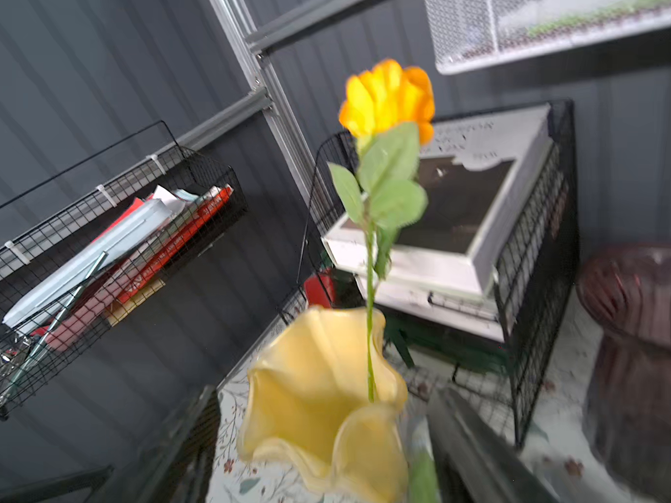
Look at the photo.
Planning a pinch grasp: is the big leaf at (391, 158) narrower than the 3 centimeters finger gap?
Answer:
No
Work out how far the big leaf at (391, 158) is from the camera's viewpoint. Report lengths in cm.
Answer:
23.4 centimeters
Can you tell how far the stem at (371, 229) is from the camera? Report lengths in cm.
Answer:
23.8 centimeters
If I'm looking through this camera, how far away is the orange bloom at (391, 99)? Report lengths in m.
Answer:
0.240 meters
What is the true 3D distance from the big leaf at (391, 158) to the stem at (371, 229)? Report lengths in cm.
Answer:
5.0 centimeters
